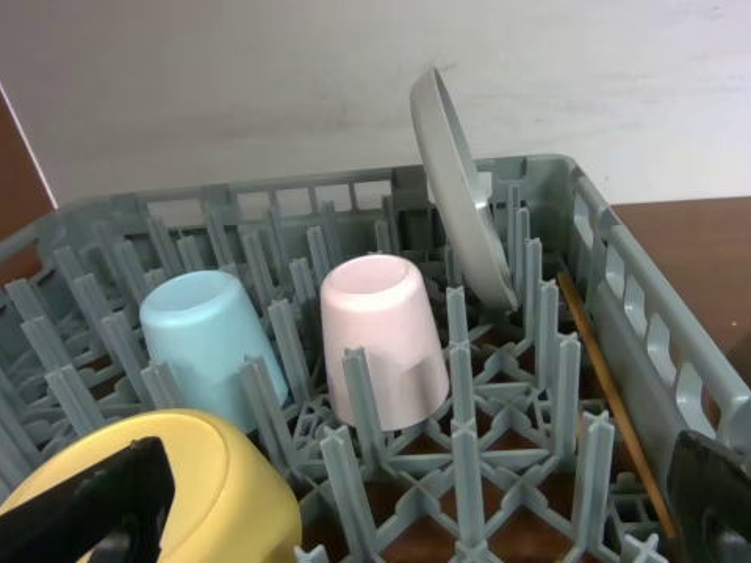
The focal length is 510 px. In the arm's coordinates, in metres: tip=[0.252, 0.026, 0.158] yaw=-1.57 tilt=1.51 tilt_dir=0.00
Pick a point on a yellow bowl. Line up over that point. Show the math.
Yellow bowl: pixel (232, 523)
Going straight down, the gripper lands: below the picture
Gap right in the picture ≈ -0.078 m
Gap up in the picture ≈ 0.052 m
Picture right, in the arm's axes = (cos(yaw), sin(yaw)) = (cos(-1.57), sin(-1.57)) = (0.001, -1.000)
Picture up, in the arm's axes = (-sin(yaw), cos(yaw)) = (1.000, 0.001)
Move = gap right × picture right + gap up × picture up = -0.078 × (0.001, -1.000) + 0.052 × (1.000, 0.001) = (0.052, 0.078) m
New position = tip + move = (0.252, 0.026) + (0.052, 0.078) = (0.304, 0.104) m
Length of the move = √(0.052² + 0.078²) = 0.094 m
Lined up already (within 0.02 m)? 0.094 ≥ 0.02, so no
